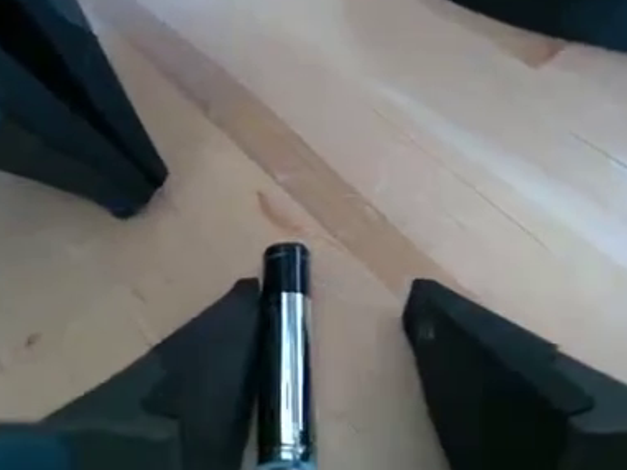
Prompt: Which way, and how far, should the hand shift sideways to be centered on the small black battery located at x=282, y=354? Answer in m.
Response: Left by 0.013 meters

